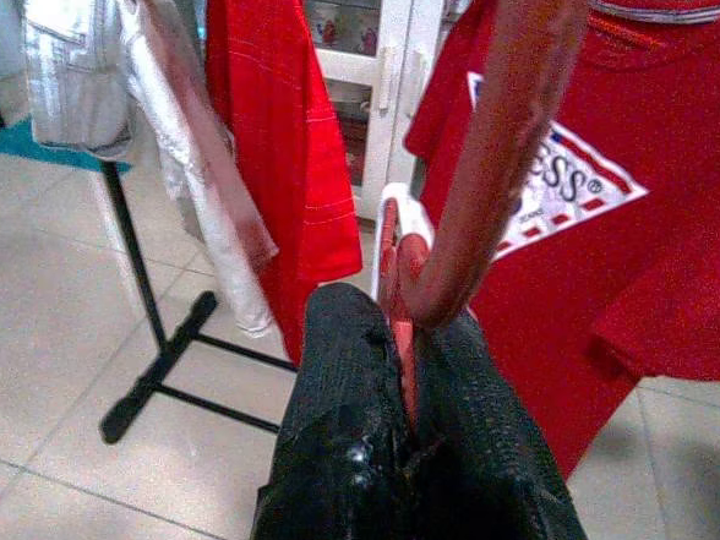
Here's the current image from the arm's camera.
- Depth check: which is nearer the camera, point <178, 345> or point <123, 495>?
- Point <123, 495>.
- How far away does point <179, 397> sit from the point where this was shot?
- 100 centimeters.
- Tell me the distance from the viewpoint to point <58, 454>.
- 90 centimeters.
